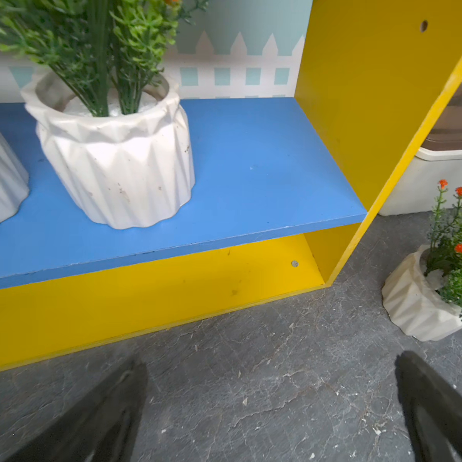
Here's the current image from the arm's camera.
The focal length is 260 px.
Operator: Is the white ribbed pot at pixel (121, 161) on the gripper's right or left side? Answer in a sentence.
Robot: To grasp the white ribbed pot at pixel (121, 161), the jaws have to slide left.
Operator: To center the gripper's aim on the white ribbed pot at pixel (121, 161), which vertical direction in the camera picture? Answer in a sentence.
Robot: In the wrist camera image, pointing straight at the white ribbed pot at pixel (121, 161) requires the gripper to move up.
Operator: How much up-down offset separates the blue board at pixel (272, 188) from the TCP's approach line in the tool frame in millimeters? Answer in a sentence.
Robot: From the hand camera's perspective, the blue board at pixel (272, 188) is offset from the gripper centerline by 7mm up.
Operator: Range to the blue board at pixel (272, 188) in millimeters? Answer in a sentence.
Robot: Relative to the camera, the blue board at pixel (272, 188) sits at a depth of 239mm.
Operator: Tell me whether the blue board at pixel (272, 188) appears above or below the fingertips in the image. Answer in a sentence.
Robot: The blue board at pixel (272, 188) appears above the fingertips in the image.
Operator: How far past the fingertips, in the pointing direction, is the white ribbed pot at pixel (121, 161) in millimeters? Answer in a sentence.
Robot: The fingertips would draw level with the white ribbed pot at pixel (121, 161) after a forward move of 89mm.
